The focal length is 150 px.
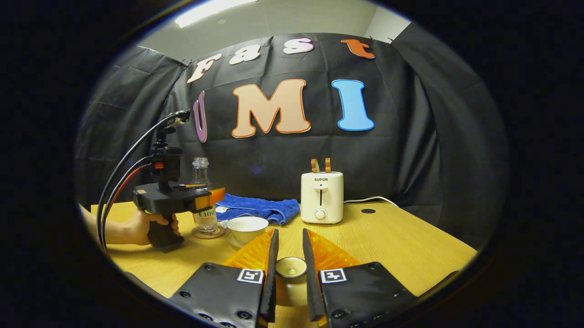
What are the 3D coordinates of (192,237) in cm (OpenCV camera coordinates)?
(-26.0, 20.6, 27.2)

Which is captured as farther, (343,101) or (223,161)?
(223,161)

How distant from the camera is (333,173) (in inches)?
15.53

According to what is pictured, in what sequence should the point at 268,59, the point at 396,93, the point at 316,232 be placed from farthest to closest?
1. the point at 268,59
2. the point at 396,93
3. the point at 316,232

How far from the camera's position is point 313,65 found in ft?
1.929

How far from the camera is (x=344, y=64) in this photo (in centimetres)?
55.9

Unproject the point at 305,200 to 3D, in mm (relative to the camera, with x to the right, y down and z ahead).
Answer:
(37, 110, 424)

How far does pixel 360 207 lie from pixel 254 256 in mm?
570

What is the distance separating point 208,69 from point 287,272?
130.5cm

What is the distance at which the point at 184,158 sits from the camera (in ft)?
2.559

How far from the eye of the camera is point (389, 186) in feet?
1.839

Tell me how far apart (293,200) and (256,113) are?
0.477 metres

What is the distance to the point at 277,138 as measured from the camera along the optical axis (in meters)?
0.638

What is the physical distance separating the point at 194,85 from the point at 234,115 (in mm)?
608

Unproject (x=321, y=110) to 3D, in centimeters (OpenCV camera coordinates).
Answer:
(13.1, -29.4, 59.6)

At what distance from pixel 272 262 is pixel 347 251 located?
24.4cm

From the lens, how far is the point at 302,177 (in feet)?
1.428

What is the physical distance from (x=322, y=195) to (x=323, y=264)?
33.0 cm

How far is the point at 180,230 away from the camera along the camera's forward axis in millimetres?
295

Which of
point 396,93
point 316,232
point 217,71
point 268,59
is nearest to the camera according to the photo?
point 316,232

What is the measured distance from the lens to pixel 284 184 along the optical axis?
663mm

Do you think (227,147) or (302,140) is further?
(227,147)

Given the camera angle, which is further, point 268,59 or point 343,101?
point 268,59
